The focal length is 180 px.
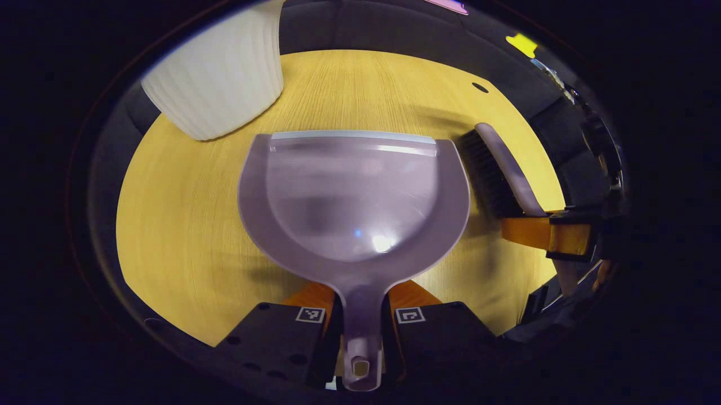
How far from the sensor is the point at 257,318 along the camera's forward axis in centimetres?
6.0

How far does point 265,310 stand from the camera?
0.225 ft

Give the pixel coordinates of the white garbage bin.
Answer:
[217, 84]

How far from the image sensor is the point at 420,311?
7.1cm

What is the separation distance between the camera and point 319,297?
0.094 meters

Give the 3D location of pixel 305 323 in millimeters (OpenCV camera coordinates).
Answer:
(-25, 61, 63)

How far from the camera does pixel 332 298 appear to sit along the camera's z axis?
0.093 m

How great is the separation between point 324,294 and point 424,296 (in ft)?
0.199

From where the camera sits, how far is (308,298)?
0.091 meters

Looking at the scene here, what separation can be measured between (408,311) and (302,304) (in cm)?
5.9

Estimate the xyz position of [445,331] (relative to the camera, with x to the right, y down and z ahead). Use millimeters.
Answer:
(37, 61, 53)

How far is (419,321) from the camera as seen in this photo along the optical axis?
0.207 ft

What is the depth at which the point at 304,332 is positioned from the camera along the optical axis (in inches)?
2.21

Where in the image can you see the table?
(169,225)
